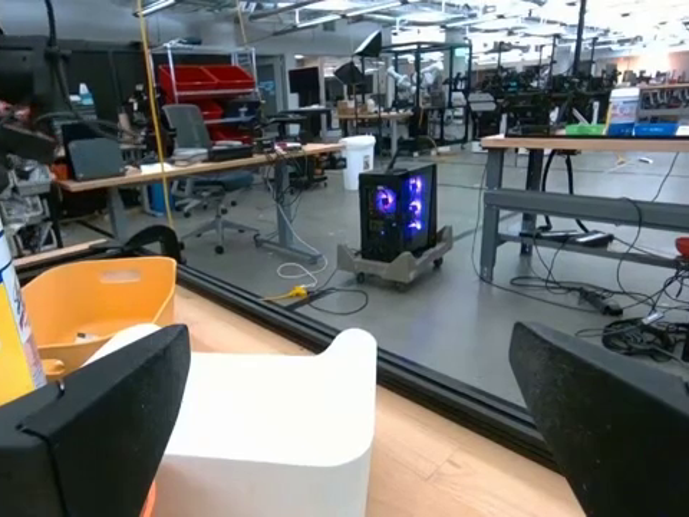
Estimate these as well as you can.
estimated 3D distance, the point at [221, 25] to the point at [6, 98]: 4.7 m
the point at [221, 25] z-depth: 4.6 m
depth at the point at [533, 381]: 0.1 m
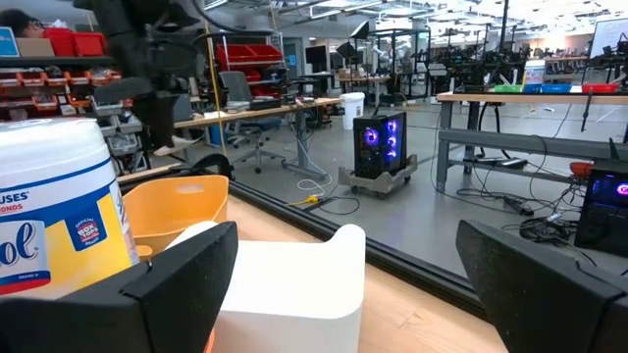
estimated 3D distance, the point at [379, 25] to the point at [343, 81]: 1.0 m
the point at [265, 89] z-depth: 3.5 m
depth at the point at [379, 25]: 4.8 m
